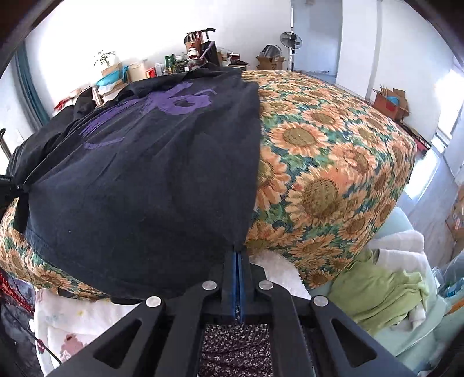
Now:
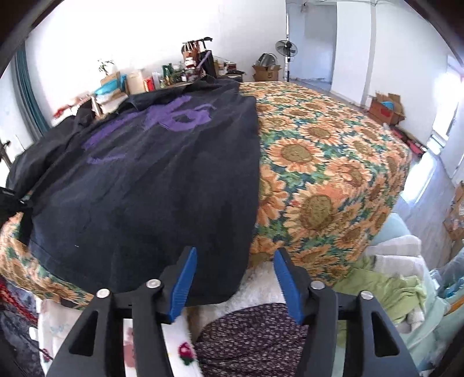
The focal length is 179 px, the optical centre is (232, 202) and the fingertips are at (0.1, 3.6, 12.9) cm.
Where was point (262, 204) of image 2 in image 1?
[262, 186]
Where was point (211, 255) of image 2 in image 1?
[206, 240]
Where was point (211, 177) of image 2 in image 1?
[209, 159]
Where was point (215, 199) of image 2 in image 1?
[212, 180]
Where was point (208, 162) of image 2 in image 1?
[206, 144]
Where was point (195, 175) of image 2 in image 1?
[192, 157]
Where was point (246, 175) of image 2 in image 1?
[246, 156]
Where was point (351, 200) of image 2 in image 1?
[356, 187]
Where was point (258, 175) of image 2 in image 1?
[259, 156]
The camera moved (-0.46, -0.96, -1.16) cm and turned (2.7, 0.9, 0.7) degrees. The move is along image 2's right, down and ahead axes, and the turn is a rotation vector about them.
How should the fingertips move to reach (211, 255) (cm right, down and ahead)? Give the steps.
In image 1: (206, 240)
Lens distortion: small
Without the rotation = (206, 240) rotated by (-2.7, -0.9, -0.7) degrees = (203, 249)
Parallax in x = 203 − 211 = -8 px, too small to triangulate
Depth ≈ 16.5 cm
Right of the camera = (x − centre x) × depth / focal length = (211 − 232) × 16.5 / 179 = -1.9 cm
Down from the camera = (y − centre y) × depth / focal length = (255 − 202) × 16.5 / 179 = 4.9 cm
Offset = (right, down, depth) − fingertips = (-1.9, 4.9, 16.5) − (0.1, 3.6, 12.9) = (-2.0, 1.3, 3.6) cm
Is that point where the fingertips would close? no
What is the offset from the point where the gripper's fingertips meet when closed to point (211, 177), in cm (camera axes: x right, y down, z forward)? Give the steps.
In image 1: (209, 159)
Lens distortion: too large to triangulate
Depth ≈ 19.3 cm
Right of the camera = (x − centre x) × depth / focal length = (211 − 232) × 19.3 / 179 = -2.3 cm
Down from the camera = (y − centre y) × depth / focal length = (177 − 202) × 19.3 / 179 = -2.7 cm
Offset = (right, down, depth) − fingertips = (-2.3, -2.7, 19.3) − (0.1, 3.6, 12.9) = (-2.4, -6.3, 6.4) cm
Is that point where the fingertips would close? no
